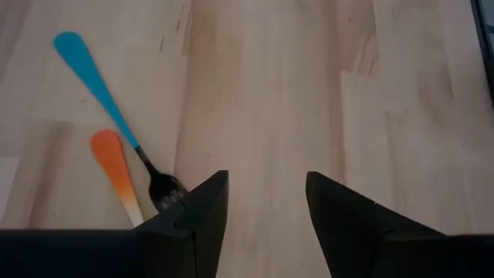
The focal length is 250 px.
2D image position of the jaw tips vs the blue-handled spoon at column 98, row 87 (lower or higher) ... lower
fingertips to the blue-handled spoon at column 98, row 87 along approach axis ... 75 millimetres
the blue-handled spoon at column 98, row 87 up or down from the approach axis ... up
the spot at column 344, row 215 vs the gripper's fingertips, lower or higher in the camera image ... lower
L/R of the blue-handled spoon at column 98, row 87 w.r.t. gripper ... left
